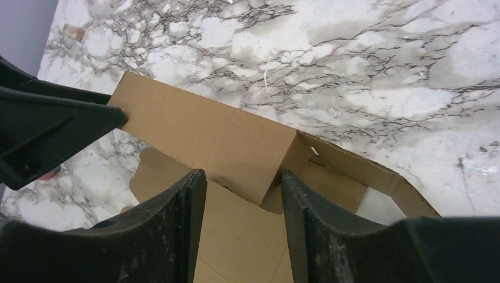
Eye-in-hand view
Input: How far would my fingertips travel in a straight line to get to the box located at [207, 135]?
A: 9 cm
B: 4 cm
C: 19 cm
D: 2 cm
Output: B: 4 cm
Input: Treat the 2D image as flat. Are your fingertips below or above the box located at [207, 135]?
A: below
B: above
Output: A: below
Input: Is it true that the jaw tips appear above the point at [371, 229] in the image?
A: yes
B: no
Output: A: yes
